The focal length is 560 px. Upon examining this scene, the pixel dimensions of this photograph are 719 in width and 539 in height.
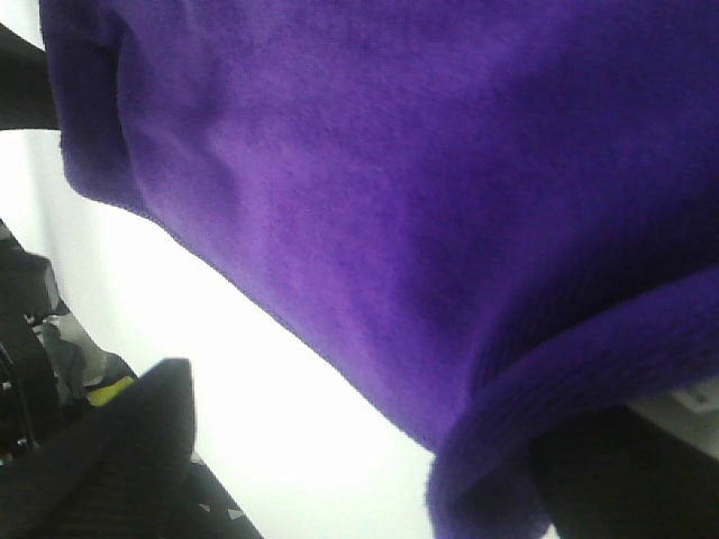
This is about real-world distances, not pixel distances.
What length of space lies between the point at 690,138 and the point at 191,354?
19.8 cm

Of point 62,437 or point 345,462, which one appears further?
point 345,462

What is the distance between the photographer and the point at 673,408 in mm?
90

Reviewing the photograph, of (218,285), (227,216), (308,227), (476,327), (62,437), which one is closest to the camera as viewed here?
(62,437)

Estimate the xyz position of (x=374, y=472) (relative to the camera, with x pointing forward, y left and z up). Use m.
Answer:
(0.160, -0.004, -0.063)

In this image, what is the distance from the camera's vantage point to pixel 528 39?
0.08m

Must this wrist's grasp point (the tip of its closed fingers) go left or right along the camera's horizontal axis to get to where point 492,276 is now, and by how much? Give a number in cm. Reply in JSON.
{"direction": "right", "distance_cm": 2.4}

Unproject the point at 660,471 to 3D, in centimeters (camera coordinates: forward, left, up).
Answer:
(7.8, -4.1, -3.0)

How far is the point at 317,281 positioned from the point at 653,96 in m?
0.09

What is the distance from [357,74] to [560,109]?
41mm

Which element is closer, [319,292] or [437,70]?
[437,70]

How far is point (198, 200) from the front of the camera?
16.8cm

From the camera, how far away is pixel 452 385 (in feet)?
0.39

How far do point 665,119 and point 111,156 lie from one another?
17.6 cm

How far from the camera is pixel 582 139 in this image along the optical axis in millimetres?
84

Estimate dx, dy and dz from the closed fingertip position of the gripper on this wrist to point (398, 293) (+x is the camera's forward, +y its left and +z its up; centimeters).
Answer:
(0.2, -0.8, 2.2)

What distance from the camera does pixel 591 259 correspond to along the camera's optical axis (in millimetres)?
90

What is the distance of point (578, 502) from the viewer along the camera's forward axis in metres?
0.10

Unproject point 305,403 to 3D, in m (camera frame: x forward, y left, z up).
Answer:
(0.174, 0.017, -0.047)

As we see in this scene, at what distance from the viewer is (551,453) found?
10.2 cm

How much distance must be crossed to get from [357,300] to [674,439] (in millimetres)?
70

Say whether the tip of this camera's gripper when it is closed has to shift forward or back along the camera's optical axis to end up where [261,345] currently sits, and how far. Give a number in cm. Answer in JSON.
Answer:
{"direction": "forward", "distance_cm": 6.4}

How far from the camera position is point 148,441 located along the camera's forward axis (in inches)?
3.96

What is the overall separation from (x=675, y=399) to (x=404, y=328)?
5.3cm

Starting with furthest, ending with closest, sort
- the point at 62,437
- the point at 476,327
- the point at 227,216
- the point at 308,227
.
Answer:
the point at 227,216 → the point at 308,227 → the point at 476,327 → the point at 62,437

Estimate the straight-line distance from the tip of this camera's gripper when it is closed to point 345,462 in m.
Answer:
0.06

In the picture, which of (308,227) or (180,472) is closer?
(180,472)
